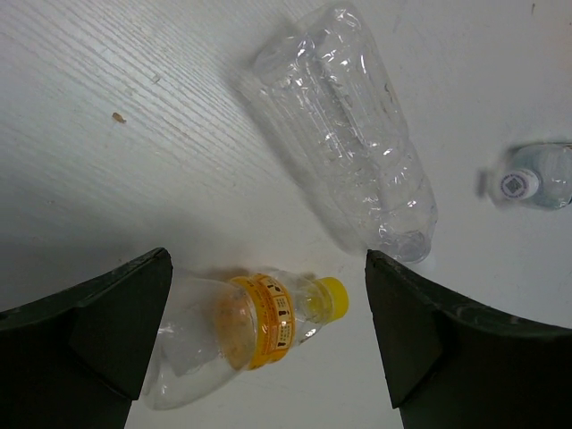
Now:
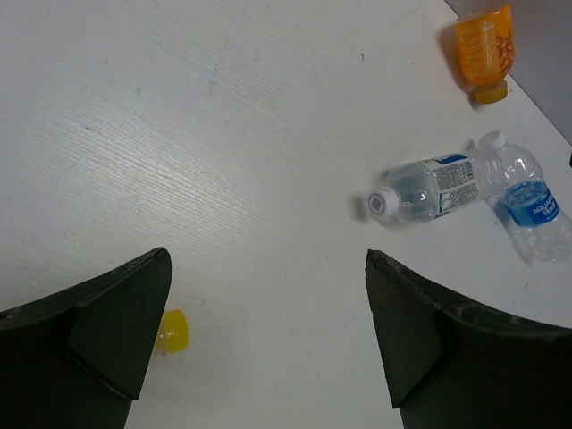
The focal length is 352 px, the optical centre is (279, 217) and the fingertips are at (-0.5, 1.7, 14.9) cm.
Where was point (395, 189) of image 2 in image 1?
[537, 174]
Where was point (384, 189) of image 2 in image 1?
[527, 171]
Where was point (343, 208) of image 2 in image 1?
[470, 181]
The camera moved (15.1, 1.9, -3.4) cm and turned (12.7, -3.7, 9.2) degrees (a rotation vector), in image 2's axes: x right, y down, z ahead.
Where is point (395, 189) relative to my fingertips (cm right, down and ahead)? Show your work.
Same point in image 1: (537, 174)
Lens distortion: small
With the camera's turn undone = (537, 174) rotated by (-12.7, 3.7, -9.2) degrees = (565, 208)
Shift in x = 565 - 395 = 170 px
Pixels from centre = 565 - 279 = 286 px
Depth = (focal length × move right - pixels from centre × move ahead) / shift = (352 × 15.1 - 286 × (-3.4)) / 170 = (5315.2 - (-972.4)) / 170 = 6287.6 / 170 = 37.0 cm
Right of the camera = (x - centre x) × depth / focal length = (395 - 279) × 37.0 / 352 = 12.2 cm
Down from the camera = (y - centre y) × depth / focal length = (189 - 217) × 37.0 / 352 = -2.9 cm
Offset = (right, down, depth) - fingertips = (12.2, -2.9, 37.0) - (-0.5, 1.7, 14.9) = (12.7, -4.6, 22.1) cm
If I closed now, would that point be between the fingertips? no
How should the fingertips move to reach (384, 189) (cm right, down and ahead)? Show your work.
Same point in image 1: (527, 171)
Lens distortion: small
With the camera's turn undone = (527, 171) rotated by (-12.7, 3.7, -9.2) degrees = (553, 207)
Shift in x = 553 - 384 = 169 px
Pixels from centre = 553 - 279 = 274 px
Depth = (focal length × move right - pixels from centre × move ahead) / shift = (352 × 15.1 - 274 × (-3.4)) / 169 = (5315.2 - (-931.6)) / 169 = 6246.8 / 169 = 37.0 cm
Right of the camera = (x - centre x) × depth / focal length = (384 - 279) × 37.0 / 352 = 11.0 cm
Down from the camera = (y - centre y) × depth / focal length = (189 - 217) × 37.0 / 352 = -2.9 cm
Offset = (right, down, depth) - fingertips = (11.0, -2.9, 37.0) - (-0.5, 1.7, 14.9) = (11.5, -4.6, 22.1) cm
If I closed now, would that point be between the fingertips? no
